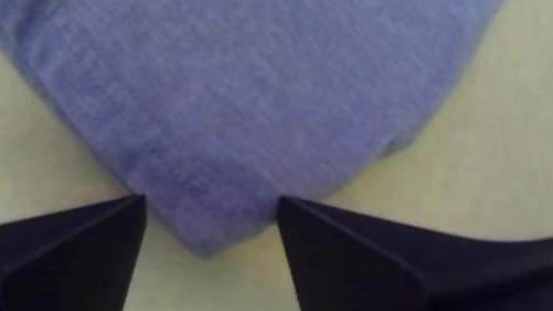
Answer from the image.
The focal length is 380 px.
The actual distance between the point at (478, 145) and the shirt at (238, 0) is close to 5.5 inches.
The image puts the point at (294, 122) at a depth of 5.4 inches.
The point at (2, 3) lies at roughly 3.9 inches from the camera.
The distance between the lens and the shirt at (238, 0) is 5.0 inches.
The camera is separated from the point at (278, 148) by 5.4 inches.
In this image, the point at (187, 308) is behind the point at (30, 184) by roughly 1.1 inches.
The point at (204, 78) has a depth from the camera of 5.0 inches.
